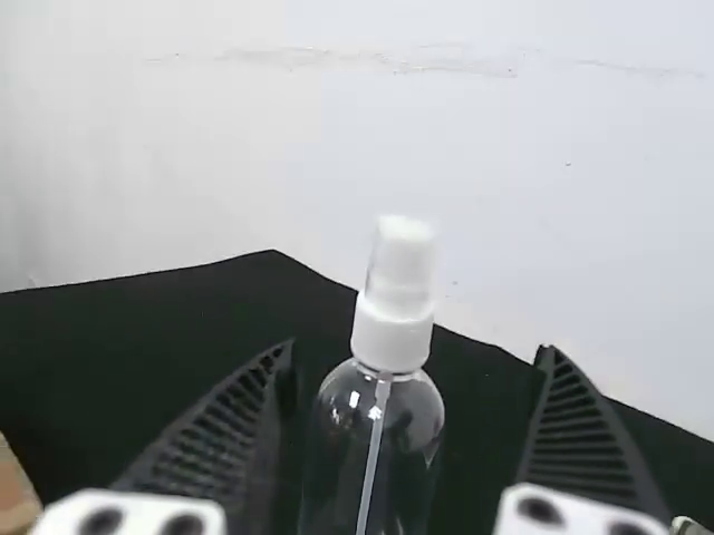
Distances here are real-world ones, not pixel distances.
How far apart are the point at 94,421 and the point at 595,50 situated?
0.394m

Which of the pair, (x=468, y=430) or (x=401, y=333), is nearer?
(x=401, y=333)

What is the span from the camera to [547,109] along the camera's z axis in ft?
1.272

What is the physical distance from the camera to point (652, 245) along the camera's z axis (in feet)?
1.207

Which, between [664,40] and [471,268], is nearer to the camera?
[664,40]

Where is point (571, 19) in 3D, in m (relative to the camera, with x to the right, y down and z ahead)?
(0.158, -0.173, 0.363)

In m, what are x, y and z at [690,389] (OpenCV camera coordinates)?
(0.249, 0.094, 0.371)

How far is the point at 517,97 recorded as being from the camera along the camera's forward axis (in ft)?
1.307

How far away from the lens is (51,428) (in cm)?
25.1

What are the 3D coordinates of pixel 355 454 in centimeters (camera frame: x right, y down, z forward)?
(0.1, 5.1, 13.4)

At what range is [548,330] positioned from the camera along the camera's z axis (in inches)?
16.68

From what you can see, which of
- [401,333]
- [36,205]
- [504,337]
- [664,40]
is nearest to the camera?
[401,333]

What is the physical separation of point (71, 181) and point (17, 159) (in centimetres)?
20.6

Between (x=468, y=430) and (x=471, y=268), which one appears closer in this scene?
(x=468, y=430)

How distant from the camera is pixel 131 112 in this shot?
2.256 feet

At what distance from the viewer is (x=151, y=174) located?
69.5cm

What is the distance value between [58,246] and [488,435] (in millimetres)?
869

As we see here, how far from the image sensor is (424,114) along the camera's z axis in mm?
446

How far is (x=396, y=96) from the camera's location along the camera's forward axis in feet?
1.498

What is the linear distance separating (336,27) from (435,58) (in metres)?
0.110

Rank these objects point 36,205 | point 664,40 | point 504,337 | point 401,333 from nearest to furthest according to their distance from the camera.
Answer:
1. point 401,333
2. point 664,40
3. point 504,337
4. point 36,205

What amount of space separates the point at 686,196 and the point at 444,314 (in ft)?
0.698

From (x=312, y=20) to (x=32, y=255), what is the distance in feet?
2.622
